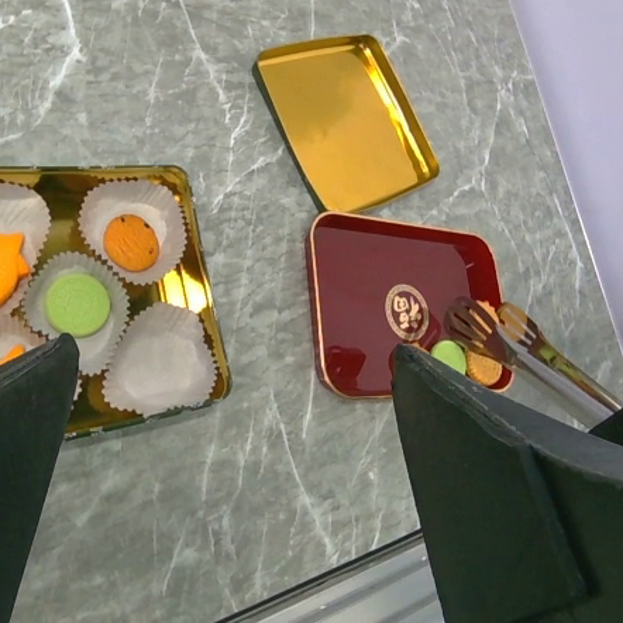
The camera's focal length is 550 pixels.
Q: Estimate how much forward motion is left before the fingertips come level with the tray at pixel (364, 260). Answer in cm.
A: 27.4 cm.
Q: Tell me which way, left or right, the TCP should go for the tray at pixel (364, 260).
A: Right.
